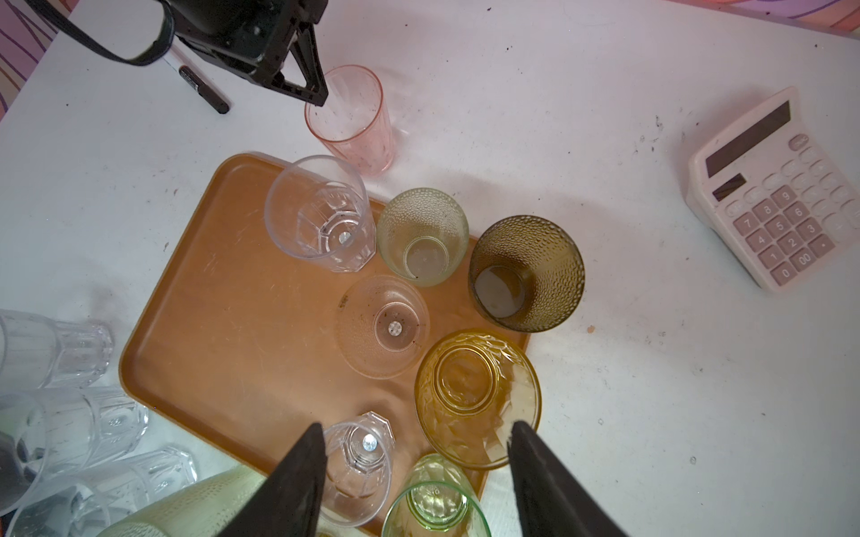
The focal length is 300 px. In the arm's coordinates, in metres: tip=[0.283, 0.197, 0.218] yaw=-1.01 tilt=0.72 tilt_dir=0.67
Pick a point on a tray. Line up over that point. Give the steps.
Tray: at (231, 360)
Where the gripper would land: (426, 389)
Offset right in the image ≈ -0.205 m
Offset up in the image ≈ 0.016 m
Image right, in the arm's axes = (cos(yaw), sin(yaw)) = (cos(-1.01), sin(-1.01)) = (0.532, -0.847)
Image up, in the arm's axes = (-sin(yaw), cos(yaw)) = (0.847, 0.532)
Move = offset right × image right + offset up × image up = -0.205 × (0.532, -0.847) + 0.016 × (0.847, 0.532) = (-0.096, 0.182) m
New position = tip + move = (0.283, 0.197) + (-0.096, 0.182) = (0.187, 0.379) m
Distance to move = √((-0.096)² + 0.182²) = 0.206 m
Already lined up (within 0.02 m)? 0.206 ≥ 0.02, so no
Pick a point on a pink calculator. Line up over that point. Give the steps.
Pink calculator: at (768, 191)
Where the gripper would land: (426, 389)
Offset right in the image ≈ 0.313 m
Offset up in the image ≈ 0.154 m
Image right, in the arm's axes = (cos(yaw), sin(yaw)) = (cos(-1.01), sin(-1.01)) = (0.532, -0.847)
Image up, in the arm's axes = (-sin(yaw), cos(yaw)) = (0.847, 0.532)
Move = offset right × image right + offset up × image up = 0.313 × (0.532, -0.847) + 0.154 × (0.847, 0.532) = (0.297, -0.183) m
New position = tip + move = (0.283, 0.197) + (0.297, -0.183) = (0.580, 0.014) m
Distance to move = √(0.297² + (-0.183)²) = 0.349 m
Already lined up (within 0.02 m)? 0.349 ≥ 0.02, so no
